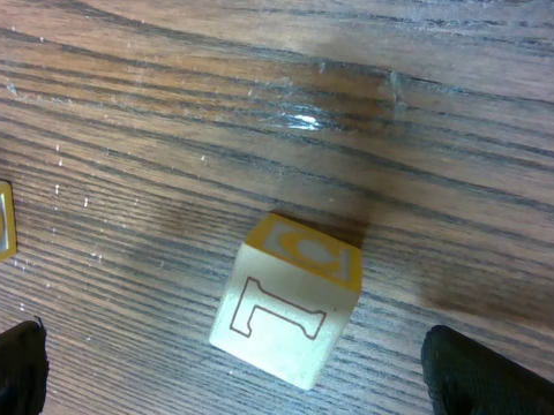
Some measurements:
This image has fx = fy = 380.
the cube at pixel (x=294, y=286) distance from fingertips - 2.1 centimetres
